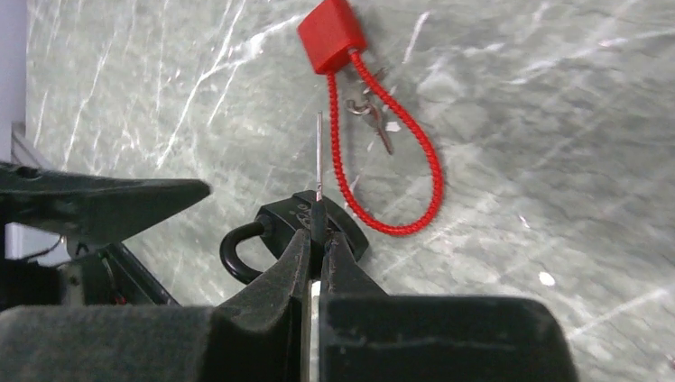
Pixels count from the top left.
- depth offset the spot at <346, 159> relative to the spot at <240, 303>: 7 inches
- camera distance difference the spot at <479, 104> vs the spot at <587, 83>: 1 inch
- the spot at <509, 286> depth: 8 inches
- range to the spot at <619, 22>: 6 inches
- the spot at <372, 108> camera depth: 9 inches
